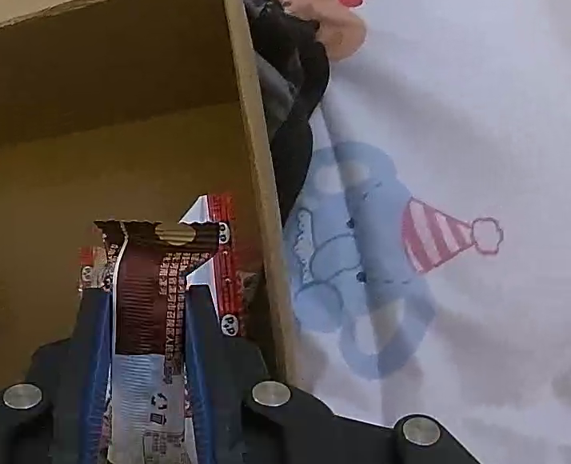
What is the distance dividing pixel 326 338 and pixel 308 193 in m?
0.078

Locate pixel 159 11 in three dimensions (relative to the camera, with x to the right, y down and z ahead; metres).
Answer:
(-0.045, -0.084, 0.170)

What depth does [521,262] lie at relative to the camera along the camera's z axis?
0.218 metres

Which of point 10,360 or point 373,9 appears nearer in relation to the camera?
point 10,360

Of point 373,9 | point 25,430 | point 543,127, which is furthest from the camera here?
point 373,9

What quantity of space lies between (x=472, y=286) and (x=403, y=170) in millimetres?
69

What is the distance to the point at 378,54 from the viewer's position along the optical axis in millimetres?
279

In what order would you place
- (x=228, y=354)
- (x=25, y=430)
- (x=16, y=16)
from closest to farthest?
1. (x=25, y=430)
2. (x=228, y=354)
3. (x=16, y=16)

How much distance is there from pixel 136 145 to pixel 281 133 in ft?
0.254

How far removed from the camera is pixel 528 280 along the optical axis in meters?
0.215

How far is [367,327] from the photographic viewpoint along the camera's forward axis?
227mm

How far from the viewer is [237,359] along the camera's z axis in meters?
0.092

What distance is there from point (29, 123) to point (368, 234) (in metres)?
0.185

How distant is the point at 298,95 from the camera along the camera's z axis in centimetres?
25.2

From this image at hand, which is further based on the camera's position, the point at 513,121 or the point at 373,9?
the point at 373,9

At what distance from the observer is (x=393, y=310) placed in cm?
22.5

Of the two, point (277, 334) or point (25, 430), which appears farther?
point (277, 334)

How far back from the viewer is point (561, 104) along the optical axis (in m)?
0.235

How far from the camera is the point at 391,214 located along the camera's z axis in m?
0.242

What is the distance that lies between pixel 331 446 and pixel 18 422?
0.049 metres

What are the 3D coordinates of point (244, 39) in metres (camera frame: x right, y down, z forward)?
(-0.012, -0.062, 0.152)

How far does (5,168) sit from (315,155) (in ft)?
0.582

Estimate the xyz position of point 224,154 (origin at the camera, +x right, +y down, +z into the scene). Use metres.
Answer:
(-0.031, -0.039, 0.247)
